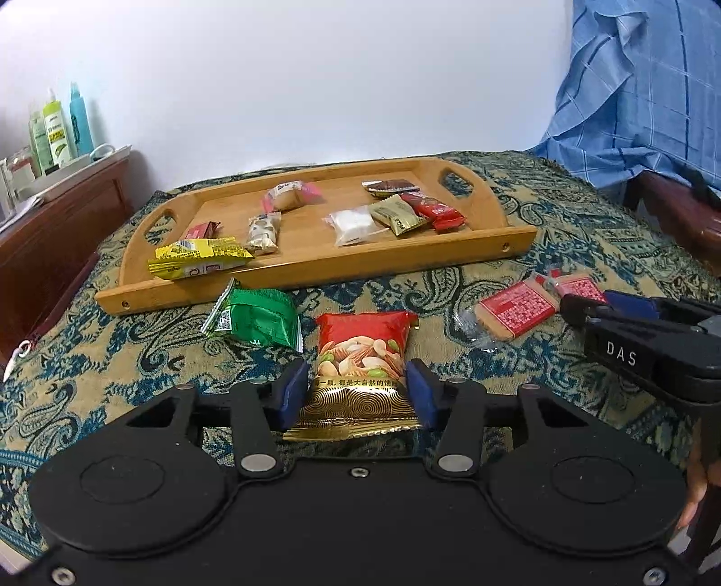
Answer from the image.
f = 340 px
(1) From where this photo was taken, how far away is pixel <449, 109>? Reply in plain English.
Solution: Maybe 0.638m.
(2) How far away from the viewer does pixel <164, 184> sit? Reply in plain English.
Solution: I'd say 0.656m.
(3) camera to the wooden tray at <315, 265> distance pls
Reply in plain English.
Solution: It's 0.243m away.
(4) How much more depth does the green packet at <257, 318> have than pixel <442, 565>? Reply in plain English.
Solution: Looks like 0.172m.
